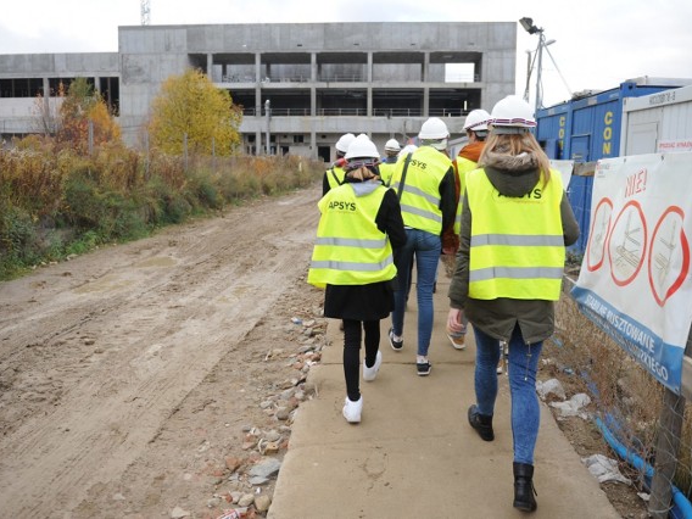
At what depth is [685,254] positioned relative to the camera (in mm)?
2806

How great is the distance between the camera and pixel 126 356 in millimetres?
6164

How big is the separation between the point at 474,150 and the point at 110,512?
11.4 ft

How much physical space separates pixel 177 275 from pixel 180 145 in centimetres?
3198

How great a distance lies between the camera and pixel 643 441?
3782 mm

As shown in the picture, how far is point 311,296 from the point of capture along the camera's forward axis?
349 inches

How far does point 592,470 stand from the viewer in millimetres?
3689

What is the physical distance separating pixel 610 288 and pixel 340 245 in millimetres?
1654

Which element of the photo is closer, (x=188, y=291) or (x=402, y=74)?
(x=188, y=291)

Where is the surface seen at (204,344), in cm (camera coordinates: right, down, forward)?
(-145, 87, 664)

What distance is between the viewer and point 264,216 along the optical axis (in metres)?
19.6

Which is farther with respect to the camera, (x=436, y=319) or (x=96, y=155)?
(x=96, y=155)

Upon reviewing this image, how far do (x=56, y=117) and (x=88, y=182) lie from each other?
3662 cm

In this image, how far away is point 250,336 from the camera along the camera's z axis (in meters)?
6.95

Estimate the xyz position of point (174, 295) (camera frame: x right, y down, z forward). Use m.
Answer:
(-2.33, 0.49, 8.83)

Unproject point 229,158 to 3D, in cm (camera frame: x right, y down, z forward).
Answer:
(-504, -435, 2807)

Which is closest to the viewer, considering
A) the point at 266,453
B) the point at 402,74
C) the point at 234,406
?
the point at 266,453

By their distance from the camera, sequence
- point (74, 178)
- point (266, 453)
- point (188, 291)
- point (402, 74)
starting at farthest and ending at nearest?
point (402, 74)
point (74, 178)
point (188, 291)
point (266, 453)

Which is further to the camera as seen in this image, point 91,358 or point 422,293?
point 91,358

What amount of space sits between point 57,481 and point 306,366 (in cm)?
244

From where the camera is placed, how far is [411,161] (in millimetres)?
5135

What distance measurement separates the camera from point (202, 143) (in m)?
43.5

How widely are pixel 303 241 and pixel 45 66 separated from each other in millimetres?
64123
